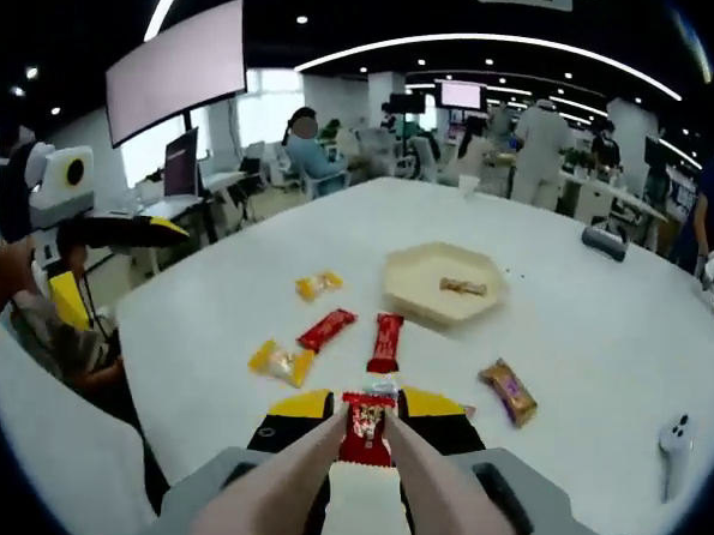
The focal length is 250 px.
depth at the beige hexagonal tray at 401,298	34.4 centimetres
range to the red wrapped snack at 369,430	10.0 centimetres
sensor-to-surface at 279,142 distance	450.0 centimetres
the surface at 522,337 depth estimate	29.4 centimetres
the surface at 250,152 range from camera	242.3 centimetres
